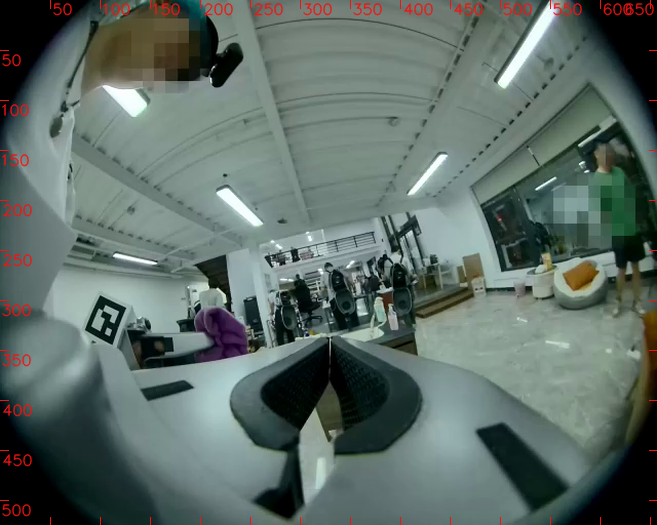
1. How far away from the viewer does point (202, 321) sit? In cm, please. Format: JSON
{"result_cm": 18}
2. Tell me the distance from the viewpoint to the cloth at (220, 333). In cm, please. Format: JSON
{"result_cm": 18}
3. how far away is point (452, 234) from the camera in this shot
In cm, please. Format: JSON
{"result_cm": 369}
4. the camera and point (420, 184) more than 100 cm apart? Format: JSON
{"result": true}
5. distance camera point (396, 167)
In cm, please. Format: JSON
{"result_cm": 241}
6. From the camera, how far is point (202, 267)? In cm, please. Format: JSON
{"result_cm": 402}
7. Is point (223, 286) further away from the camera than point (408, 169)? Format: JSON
{"result": true}
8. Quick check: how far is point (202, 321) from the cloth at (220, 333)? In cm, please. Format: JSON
{"result_cm": 3}
